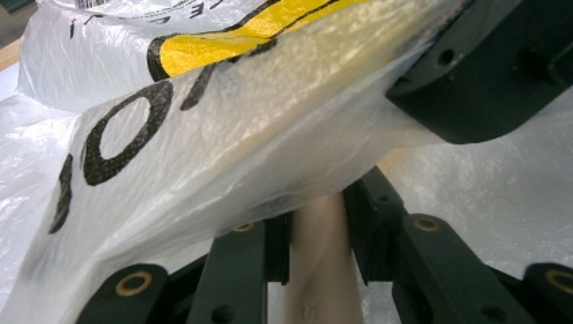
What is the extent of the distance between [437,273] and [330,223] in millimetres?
31

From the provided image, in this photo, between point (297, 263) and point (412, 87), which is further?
point (297, 263)

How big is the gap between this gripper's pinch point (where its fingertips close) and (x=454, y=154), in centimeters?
6.5

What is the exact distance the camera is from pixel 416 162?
12.6 cm

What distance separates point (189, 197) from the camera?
66 mm

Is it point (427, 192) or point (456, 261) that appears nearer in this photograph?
point (456, 261)

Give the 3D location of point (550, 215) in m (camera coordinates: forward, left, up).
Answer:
(0.106, -0.096, -0.019)

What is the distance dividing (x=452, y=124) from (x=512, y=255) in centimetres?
7.6

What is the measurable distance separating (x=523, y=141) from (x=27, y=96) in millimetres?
294

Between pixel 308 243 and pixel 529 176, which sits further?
pixel 529 176

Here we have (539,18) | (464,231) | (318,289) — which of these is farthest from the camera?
(464,231)

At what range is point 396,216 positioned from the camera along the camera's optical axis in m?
0.07

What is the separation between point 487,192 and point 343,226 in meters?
0.07

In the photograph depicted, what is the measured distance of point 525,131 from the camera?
128 mm

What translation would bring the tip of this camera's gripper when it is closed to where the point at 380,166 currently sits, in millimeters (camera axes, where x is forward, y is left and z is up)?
(14, -31, 5)

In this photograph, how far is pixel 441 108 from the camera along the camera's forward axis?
52 mm

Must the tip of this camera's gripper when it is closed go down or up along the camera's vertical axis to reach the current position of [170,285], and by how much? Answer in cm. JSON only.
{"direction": "down", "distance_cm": 1.8}

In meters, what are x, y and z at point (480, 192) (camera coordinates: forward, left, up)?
(0.115, -0.076, -0.012)

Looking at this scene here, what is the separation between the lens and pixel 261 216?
7.3 cm

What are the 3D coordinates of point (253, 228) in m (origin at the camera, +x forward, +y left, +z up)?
(0.070, 0.008, -0.016)

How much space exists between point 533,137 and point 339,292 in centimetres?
11.9

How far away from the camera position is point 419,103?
0.174ft

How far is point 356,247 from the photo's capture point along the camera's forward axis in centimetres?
7.8

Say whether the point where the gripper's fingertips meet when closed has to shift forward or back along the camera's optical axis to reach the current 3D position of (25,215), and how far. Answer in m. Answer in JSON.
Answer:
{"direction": "forward", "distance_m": 0.020}

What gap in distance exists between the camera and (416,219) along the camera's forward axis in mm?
68

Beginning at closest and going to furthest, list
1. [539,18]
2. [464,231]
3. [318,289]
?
[539,18] < [318,289] < [464,231]
